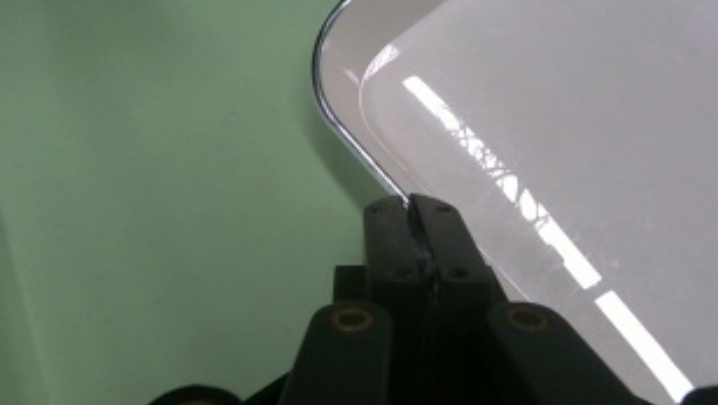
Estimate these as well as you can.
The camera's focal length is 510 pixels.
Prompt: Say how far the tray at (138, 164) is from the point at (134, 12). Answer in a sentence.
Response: The 3D distance between the tray at (138, 164) and the point at (134, 12) comes to 6.0 centimetres.

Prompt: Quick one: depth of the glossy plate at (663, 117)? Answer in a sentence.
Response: Relative to the camera, the glossy plate at (663, 117) sits at a depth of 12.1 centimetres.

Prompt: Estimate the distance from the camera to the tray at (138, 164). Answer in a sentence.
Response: The z-distance from the camera to the tray at (138, 164) is 15.0 centimetres.

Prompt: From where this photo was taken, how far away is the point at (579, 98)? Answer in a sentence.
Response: In this image, the depth of the point at (579, 98) is roughly 12.7 centimetres.

